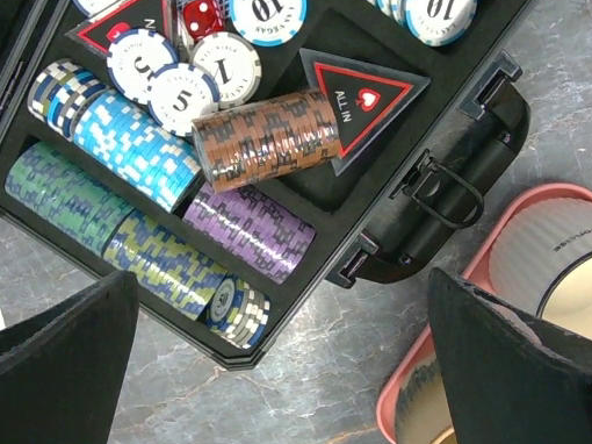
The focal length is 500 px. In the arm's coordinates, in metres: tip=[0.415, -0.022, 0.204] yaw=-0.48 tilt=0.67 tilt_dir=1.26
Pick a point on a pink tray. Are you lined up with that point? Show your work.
Pink tray: pixel (554, 191)
Going straight down, the gripper lands at: (316, 192)
Offset right in the image ≈ 0.145 m
Offset up in the image ≈ -0.003 m
Image right, in the arm's axes = (cos(yaw), sin(yaw)) = (cos(-0.48), sin(-0.48)) = (0.887, -0.462)
Image up, in the arm's axes = (-sin(yaw), cos(yaw)) = (0.462, 0.887)
Move = offset right × image right + offset up × image up = 0.145 × (0.887, -0.462) + (-0.003) × (0.462, 0.887) = (0.127, -0.070) m
Target = tip + move = (0.415, -0.022) + (0.127, -0.070) = (0.542, -0.092) m
Length of the move = √(0.127² + (-0.070)²) = 0.145 m
Lined up (within 0.02 m)? 0.145 ≥ 0.02, so no
